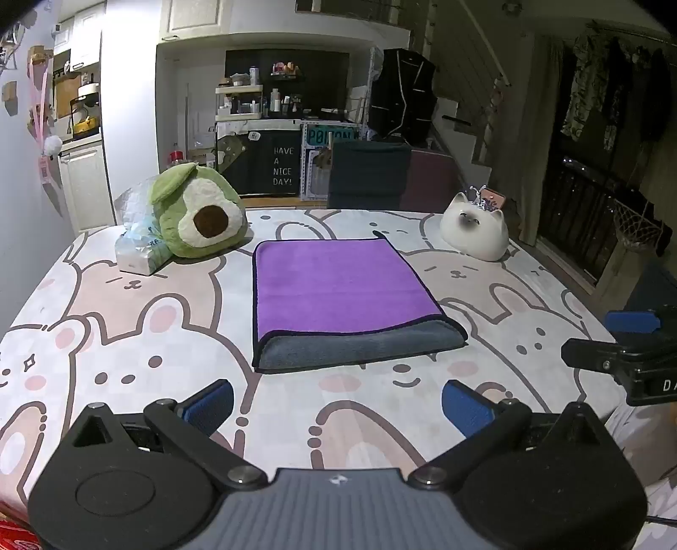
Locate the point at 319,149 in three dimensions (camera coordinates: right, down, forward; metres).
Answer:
(-0.124, -1.116, 2.008)

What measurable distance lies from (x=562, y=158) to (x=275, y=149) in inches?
103.35

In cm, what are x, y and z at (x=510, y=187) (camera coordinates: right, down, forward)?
(181.8, -128.5, 280.0)

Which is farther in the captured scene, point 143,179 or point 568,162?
point 568,162

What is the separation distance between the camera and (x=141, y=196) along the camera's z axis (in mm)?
481

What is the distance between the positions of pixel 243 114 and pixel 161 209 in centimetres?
177.1

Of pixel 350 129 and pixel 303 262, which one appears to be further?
pixel 350 129

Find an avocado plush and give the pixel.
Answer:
(197, 212)

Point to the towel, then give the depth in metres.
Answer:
(339,296), 0.502 metres

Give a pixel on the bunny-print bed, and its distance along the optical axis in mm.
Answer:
[127,360], 355 mm

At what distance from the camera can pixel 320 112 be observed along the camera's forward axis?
2.111 metres

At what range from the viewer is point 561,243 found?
2.461 m

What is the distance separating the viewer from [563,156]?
7.176 feet

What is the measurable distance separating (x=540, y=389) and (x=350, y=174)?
1206 mm

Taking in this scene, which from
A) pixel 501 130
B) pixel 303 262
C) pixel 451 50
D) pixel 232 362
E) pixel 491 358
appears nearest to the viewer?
pixel 232 362

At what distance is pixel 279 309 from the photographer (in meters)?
0.460

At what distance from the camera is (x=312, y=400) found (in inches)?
13.71

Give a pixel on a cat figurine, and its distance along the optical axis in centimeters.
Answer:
[476,233], 64.3 centimeters

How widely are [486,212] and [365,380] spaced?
1.648ft

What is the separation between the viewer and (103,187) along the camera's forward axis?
1747mm

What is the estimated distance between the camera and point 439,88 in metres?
1.830
